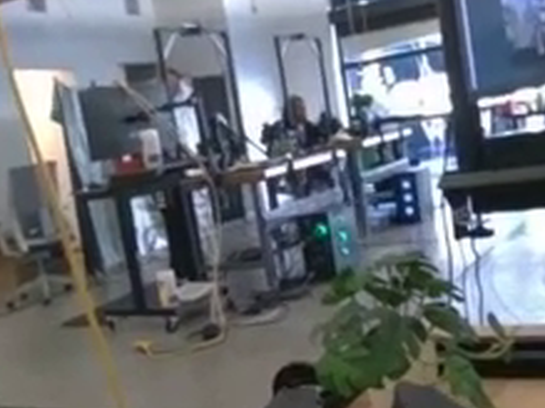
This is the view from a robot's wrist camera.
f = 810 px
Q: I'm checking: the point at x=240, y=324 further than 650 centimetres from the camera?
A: no
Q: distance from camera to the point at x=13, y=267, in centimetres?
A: About 588 centimetres from the camera.
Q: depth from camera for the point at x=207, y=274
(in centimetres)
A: I'd say 479 centimetres.
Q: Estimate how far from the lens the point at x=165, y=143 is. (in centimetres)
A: Its depth is about 479 centimetres.
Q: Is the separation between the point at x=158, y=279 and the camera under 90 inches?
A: no
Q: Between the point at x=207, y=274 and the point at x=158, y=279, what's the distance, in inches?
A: Roughly 12 inches.
